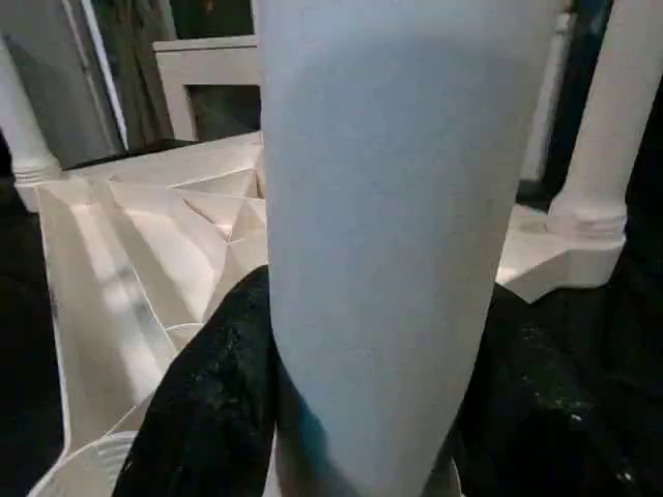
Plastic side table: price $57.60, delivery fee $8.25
What's the depth to the spot at pixel (345,416)? I need it in millimeters. Tell me briefly.
Looks like 67 mm.
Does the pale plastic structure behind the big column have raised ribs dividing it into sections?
Yes, thin raised ribs split it into several sections.
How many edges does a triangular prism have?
A triangular prism has nine edges.
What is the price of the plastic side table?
The plastic side table is priced at $57.60.
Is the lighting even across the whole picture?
No, the pale plastic is lit while much of the surroundings is very dark.
Are the camera and the leg at (394,206) more than 120 mm apart?
No.
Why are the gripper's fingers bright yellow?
They aren't yellow; they're black.
